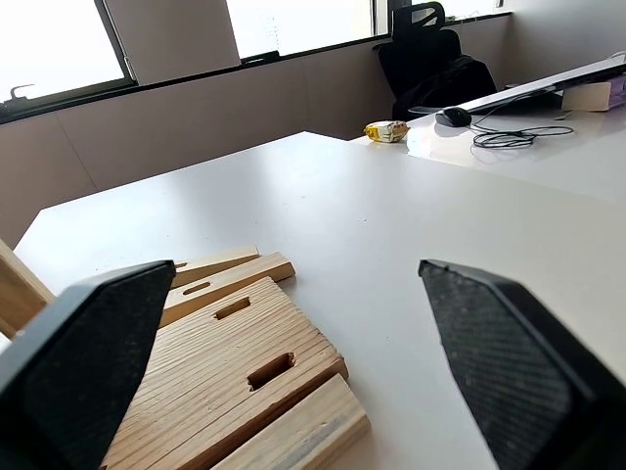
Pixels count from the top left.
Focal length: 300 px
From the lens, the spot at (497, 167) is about 50.0 cm away.
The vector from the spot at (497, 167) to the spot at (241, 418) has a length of 53.8 cm.
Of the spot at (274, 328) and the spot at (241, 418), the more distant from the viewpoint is the spot at (274, 328).
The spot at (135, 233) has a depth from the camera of 52.9 cm.
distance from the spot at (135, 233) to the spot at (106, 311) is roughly 52.8 cm
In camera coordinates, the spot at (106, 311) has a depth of 6.8 cm.
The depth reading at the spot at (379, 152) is 66.8 cm.
